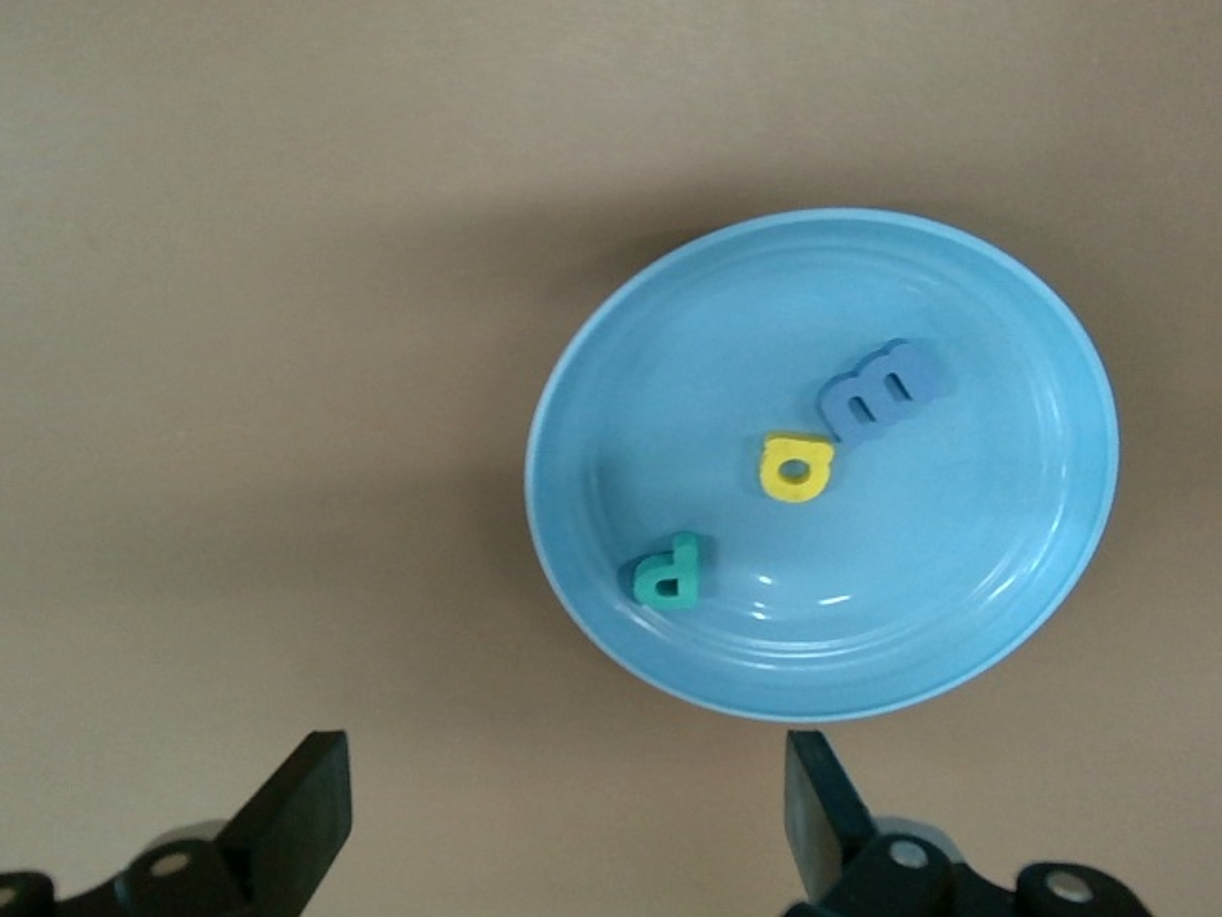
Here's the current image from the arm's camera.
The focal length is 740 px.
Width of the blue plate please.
19.3 cm.
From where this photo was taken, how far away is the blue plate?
28.8 cm.
